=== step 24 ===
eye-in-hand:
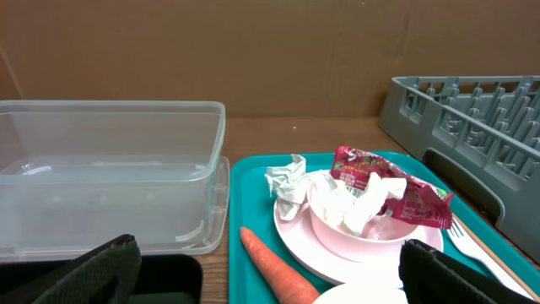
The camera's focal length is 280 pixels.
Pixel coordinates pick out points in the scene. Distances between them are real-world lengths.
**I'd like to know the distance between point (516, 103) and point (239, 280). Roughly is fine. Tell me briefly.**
Estimated: 699 millimeters.

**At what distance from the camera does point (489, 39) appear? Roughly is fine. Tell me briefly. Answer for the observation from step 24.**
I'd say 580 millimeters.

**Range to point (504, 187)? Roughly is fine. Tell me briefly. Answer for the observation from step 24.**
Point (504, 187) sits about 333 millimeters away.

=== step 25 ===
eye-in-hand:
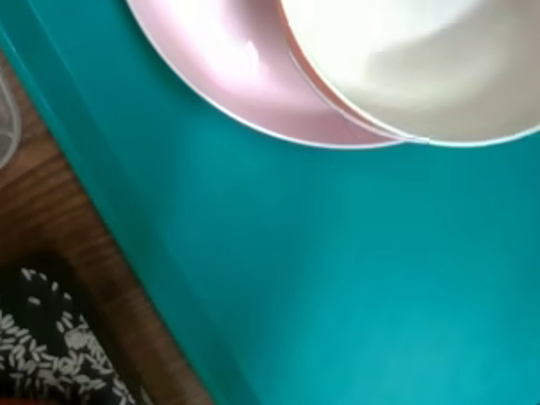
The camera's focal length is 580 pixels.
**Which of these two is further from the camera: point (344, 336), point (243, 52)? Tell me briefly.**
Point (344, 336) is farther.

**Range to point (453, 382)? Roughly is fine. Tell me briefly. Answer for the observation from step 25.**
That's 283 millimeters.

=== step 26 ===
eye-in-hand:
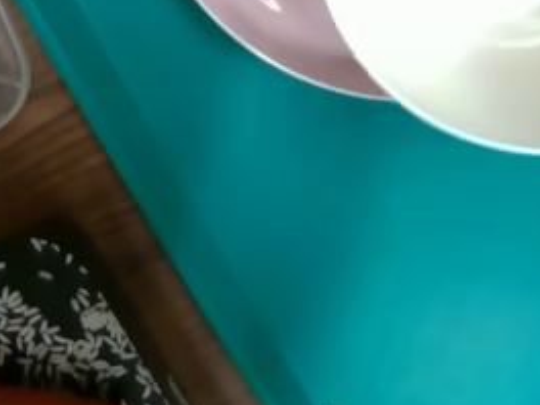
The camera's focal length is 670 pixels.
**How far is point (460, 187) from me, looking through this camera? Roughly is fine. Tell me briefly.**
Estimated at 259 millimeters.

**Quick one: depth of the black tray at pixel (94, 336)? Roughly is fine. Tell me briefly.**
Depth: 262 millimeters.

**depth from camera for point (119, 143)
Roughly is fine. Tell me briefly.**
Roughly 233 millimeters.

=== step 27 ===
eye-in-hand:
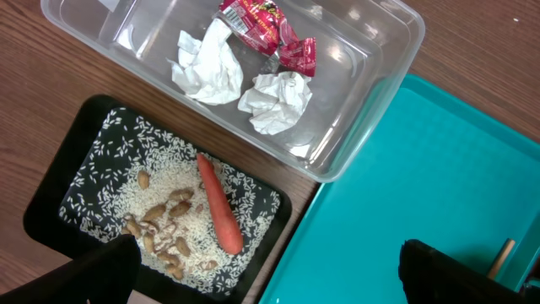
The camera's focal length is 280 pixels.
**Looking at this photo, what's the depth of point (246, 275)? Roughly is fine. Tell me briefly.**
It's roughly 360 millimeters from the lens.

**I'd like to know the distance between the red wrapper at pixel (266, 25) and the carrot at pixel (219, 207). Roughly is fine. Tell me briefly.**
Approximately 222 millimeters.

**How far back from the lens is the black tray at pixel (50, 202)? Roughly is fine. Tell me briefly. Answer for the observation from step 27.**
342 millimeters from the camera.

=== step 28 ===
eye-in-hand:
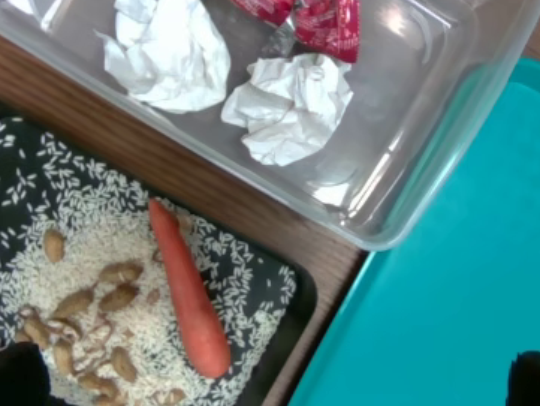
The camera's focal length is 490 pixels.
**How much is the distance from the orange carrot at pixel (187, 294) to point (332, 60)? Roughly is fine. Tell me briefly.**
Straight line: 182 millimeters.

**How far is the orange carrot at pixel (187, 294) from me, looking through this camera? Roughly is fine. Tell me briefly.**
About 331 millimeters.

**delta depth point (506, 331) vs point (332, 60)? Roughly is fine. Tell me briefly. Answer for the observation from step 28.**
My estimate is 52 millimeters.

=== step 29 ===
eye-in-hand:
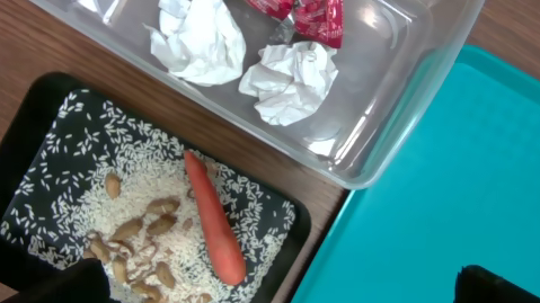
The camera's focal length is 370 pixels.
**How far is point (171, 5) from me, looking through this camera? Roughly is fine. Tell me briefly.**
About 312 millimeters.

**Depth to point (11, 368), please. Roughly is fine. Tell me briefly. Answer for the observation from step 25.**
Close to 250 millimeters.

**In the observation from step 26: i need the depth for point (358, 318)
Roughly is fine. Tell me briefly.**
It's 270 millimeters away.

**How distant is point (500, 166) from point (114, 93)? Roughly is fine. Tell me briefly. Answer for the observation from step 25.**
Straight line: 168 millimeters.

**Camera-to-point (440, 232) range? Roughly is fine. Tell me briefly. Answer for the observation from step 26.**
Estimated at 263 millimeters.

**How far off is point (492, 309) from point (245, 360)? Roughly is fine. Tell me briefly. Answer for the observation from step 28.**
My estimate is 190 millimeters.

